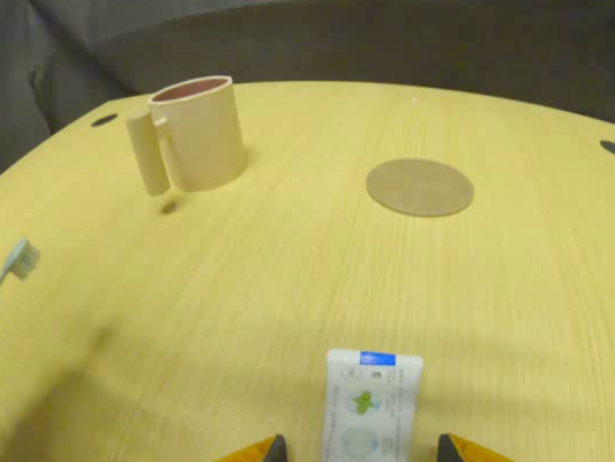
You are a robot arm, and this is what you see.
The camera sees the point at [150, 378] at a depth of 17 cm.
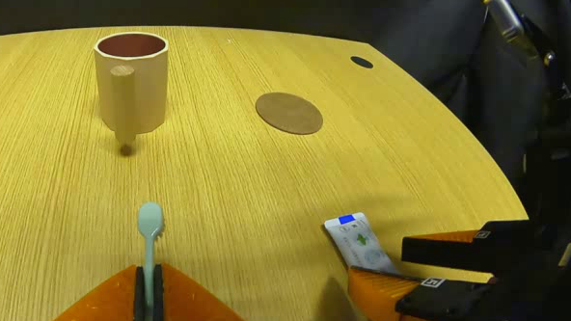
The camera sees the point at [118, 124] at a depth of 24 cm.
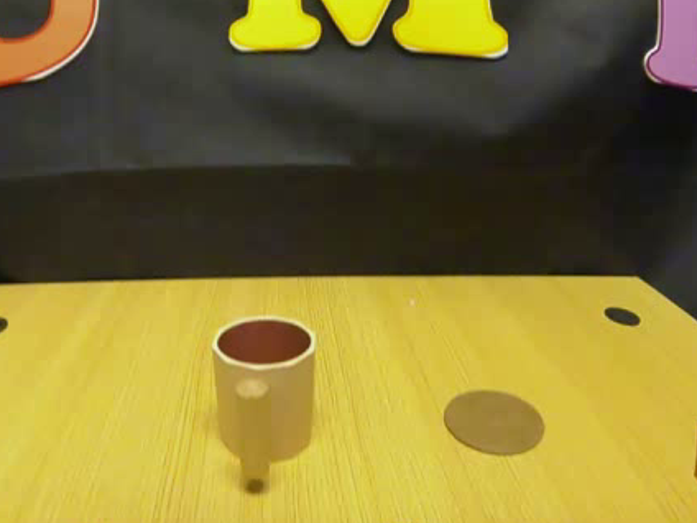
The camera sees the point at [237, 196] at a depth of 62 cm.
